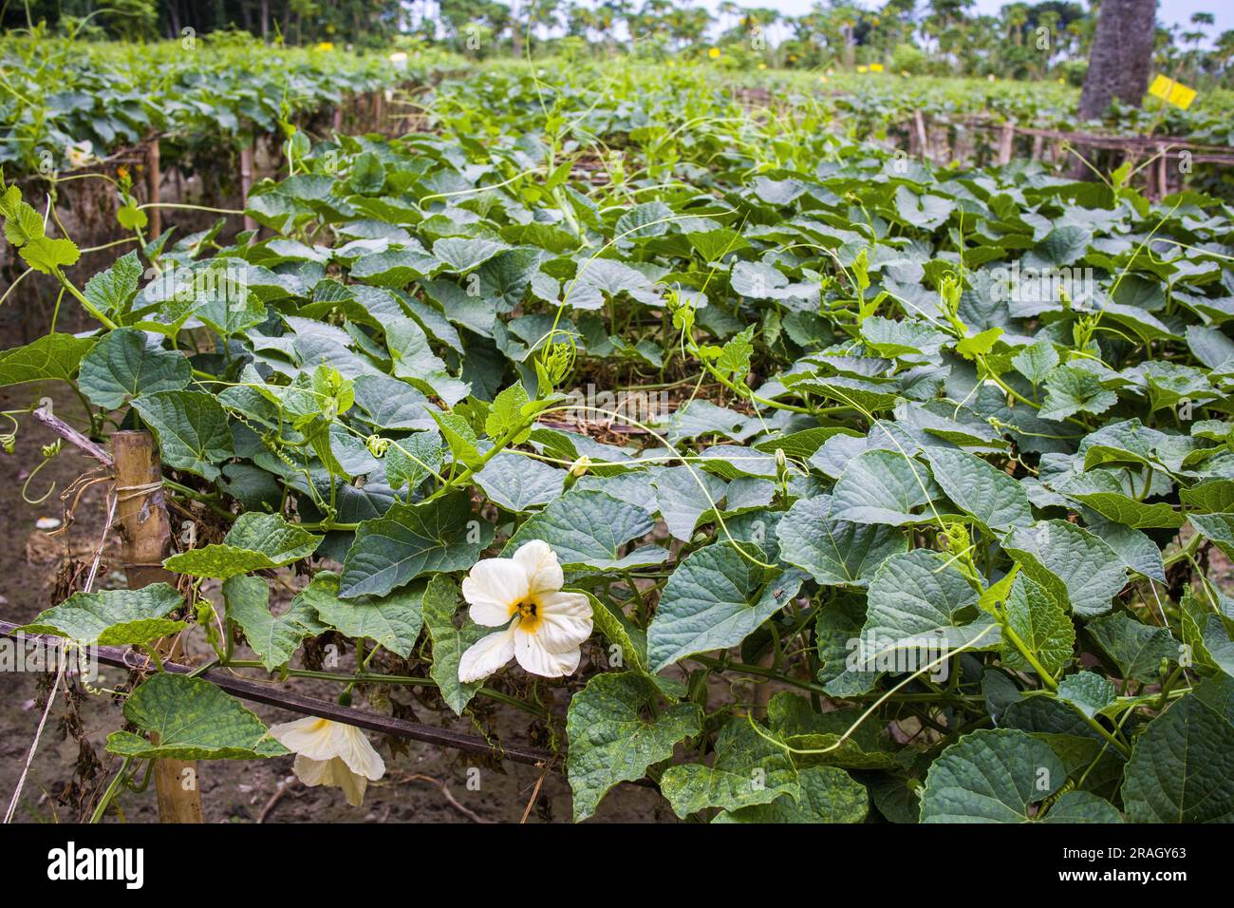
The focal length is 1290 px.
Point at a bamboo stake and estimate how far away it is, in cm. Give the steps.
Pixel: (144, 572)
Opposite edges: (130, 431), (181, 821)
Size in the image = √((181 - 130)² + (821 - 431)²) = 393 px
Real size ≈ 40.8 cm
Depth = focal length · real size / size in the image = 1290 · 40.8 / 393 = 133.9 cm
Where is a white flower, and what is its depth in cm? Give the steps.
Pixel: (530, 613)
Opposite edges: (519, 546), (532, 673)
Size in the image = √((532 - 519)² + (673 - 546)²) = 128 px
Real size ≈ 11.8 cm
Depth = focal length · real size / size in the image = 1290 · 11.8 / 128 = 118.9 cm
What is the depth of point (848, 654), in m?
1.150
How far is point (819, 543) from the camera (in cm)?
117.9
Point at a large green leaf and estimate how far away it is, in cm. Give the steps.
Pixel: (192, 723)
Opposite edges: (124, 713), (287, 748)
Size in the image = √((287 - 124)² + (748 - 713)²) = 167 px
Real size ≈ 15.1 cm
Depth = focal length · real size / size in the image = 1290 · 15.1 / 167 = 116.6 cm
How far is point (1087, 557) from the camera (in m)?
1.178
